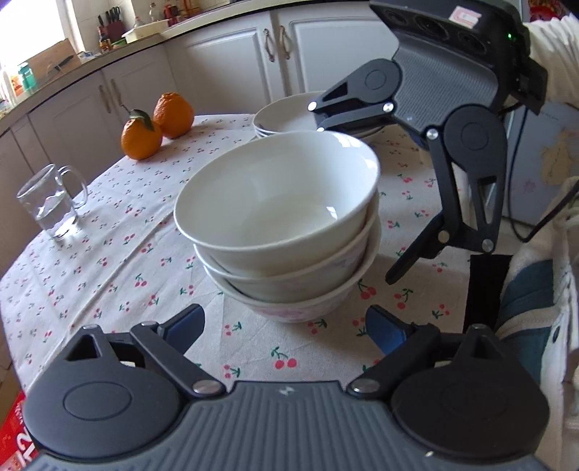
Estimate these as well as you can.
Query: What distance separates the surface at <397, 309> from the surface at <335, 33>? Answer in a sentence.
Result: A straight line from the surface at <397, 309> to the surface at <335, 33> would be 92.2 centimeters long.
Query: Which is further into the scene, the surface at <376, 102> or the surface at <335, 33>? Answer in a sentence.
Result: In this photo, of the surface at <376, 102> and the surface at <335, 33>, the more distant one is the surface at <335, 33>.
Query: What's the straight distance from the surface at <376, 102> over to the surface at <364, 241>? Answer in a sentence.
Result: A string stretched from the surface at <376, 102> to the surface at <364, 241> would measure 10.7 centimeters.
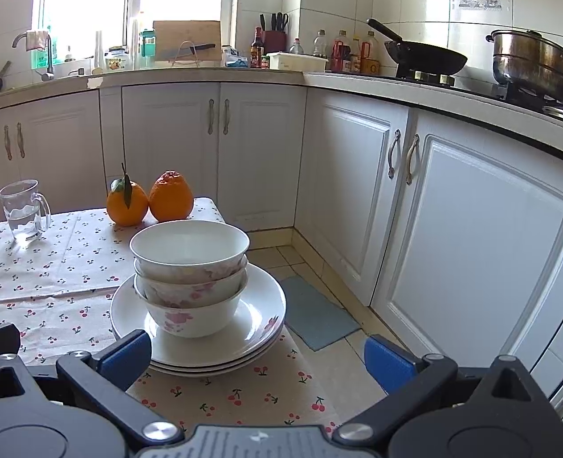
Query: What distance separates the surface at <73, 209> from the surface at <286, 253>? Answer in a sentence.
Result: A straight line from the surface at <73, 209> to the surface at <286, 253> would be 96.8 centimeters long.
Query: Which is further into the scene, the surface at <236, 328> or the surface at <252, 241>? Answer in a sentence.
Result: In this photo, of the surface at <236, 328> and the surface at <252, 241>, the more distant one is the surface at <252, 241>.
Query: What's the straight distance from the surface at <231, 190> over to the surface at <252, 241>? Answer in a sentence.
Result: A string stretched from the surface at <231, 190> to the surface at <252, 241> would measure 27.2 centimeters.
